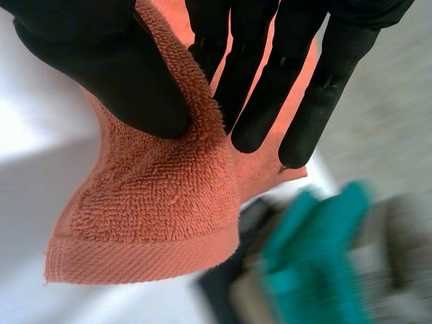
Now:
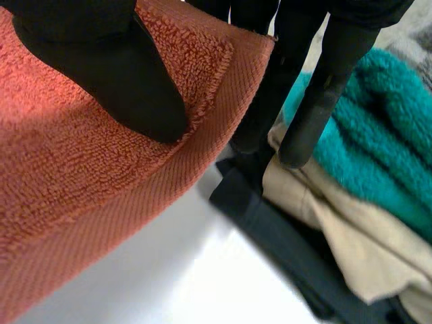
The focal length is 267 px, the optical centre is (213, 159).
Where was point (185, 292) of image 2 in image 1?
out of view
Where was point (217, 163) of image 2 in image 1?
hidden
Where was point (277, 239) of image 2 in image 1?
out of view
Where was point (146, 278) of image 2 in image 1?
out of view
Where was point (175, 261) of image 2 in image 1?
out of view
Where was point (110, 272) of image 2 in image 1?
out of view
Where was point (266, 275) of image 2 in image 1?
out of view
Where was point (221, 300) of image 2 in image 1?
out of view
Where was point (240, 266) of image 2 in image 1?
out of view
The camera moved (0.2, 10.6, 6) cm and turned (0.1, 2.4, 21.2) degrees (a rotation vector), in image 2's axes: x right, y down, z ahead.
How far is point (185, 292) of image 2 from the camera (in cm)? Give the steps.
Same point in image 1: out of view, so can't triangulate
Depth by eye ≈ 14.0 cm
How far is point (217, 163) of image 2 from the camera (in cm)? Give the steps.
Same point in image 1: hidden, so can't triangulate
Depth by eye ≈ 22.6 cm
